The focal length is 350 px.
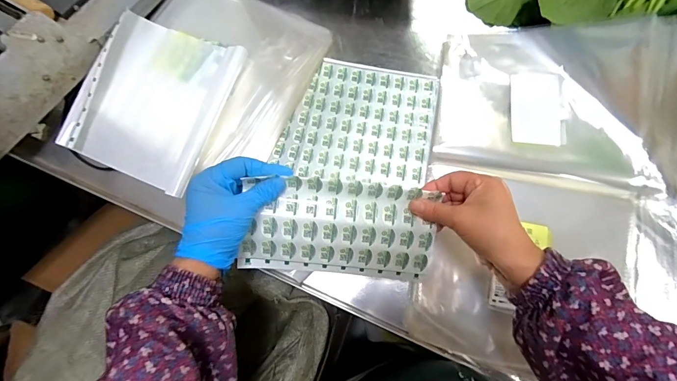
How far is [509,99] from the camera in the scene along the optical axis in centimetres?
46.8

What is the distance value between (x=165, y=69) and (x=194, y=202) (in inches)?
10.61

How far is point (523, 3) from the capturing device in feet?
1.706

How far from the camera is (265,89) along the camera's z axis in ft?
1.623

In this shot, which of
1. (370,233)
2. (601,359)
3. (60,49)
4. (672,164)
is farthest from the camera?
(60,49)

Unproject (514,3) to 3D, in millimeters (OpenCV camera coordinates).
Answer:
(267, -284, 523)

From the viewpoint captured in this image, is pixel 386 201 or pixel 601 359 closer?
pixel 601 359

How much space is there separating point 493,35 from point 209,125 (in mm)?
419

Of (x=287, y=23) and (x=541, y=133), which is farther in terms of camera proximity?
(x=287, y=23)

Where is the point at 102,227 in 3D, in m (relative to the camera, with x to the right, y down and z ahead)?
(-0.474, 0.074, 0.730)

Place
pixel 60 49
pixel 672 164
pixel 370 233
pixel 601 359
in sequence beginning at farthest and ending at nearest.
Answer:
pixel 60 49, pixel 672 164, pixel 370 233, pixel 601 359

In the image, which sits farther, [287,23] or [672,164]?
[287,23]

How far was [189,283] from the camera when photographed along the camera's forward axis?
310 mm

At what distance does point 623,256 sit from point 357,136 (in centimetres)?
36.7

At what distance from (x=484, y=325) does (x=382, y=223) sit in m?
0.184

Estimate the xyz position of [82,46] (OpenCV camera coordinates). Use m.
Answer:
(-0.351, -0.198, 0.494)

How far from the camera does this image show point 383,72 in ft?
1.680

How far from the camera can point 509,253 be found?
312mm

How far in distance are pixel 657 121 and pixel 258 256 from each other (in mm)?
496

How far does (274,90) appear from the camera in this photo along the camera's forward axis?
0.497 meters

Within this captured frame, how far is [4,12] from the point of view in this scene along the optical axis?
16.58 inches

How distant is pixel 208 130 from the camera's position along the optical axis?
47.0 centimetres

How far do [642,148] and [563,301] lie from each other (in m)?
0.283
